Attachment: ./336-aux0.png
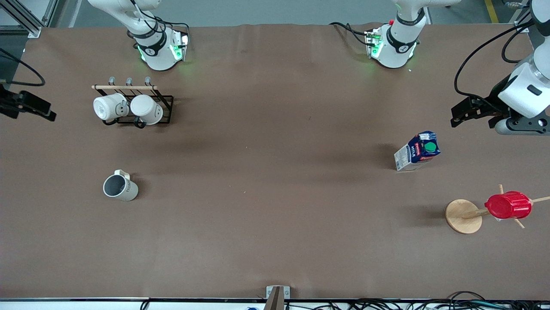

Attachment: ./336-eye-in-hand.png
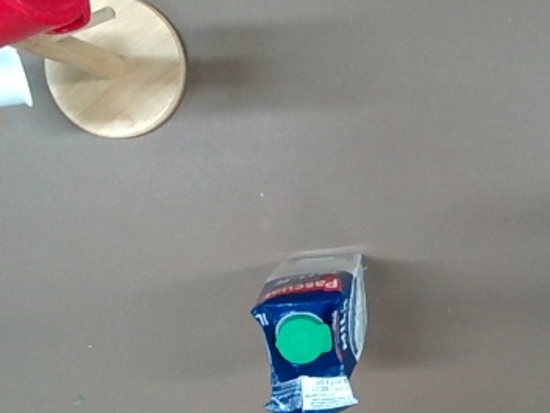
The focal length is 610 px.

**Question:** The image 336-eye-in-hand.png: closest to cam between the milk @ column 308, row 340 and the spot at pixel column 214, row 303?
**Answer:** the milk @ column 308, row 340

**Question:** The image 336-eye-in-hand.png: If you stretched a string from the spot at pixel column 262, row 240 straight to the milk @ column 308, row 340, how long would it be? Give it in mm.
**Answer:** 207 millimetres

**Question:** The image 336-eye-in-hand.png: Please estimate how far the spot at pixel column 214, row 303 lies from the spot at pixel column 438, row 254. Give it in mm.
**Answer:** 220 millimetres

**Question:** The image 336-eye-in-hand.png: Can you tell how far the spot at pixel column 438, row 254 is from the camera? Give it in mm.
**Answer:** 559 millimetres

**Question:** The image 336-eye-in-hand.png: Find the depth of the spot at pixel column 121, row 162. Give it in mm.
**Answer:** 595 millimetres

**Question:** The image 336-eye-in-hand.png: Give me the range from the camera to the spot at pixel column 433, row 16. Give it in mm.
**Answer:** 542 millimetres

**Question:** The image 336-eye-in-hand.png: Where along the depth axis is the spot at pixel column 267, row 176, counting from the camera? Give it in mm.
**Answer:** 576 millimetres

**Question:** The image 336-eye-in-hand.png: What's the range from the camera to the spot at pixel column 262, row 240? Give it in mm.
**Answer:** 582 millimetres

